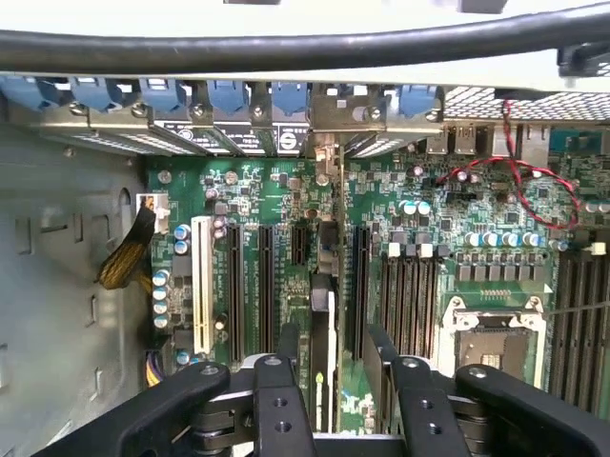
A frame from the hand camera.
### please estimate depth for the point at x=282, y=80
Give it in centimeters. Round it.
Approximately 9 centimeters.

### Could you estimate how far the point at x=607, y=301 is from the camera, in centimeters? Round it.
Approximately 26 centimeters.

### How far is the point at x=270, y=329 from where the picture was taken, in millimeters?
Approximately 245 millimeters.

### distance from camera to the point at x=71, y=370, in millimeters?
Approximately 168 millimeters.

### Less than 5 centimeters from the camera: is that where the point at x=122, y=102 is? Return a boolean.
False

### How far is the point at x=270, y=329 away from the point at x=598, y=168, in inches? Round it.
Approximately 10 inches.

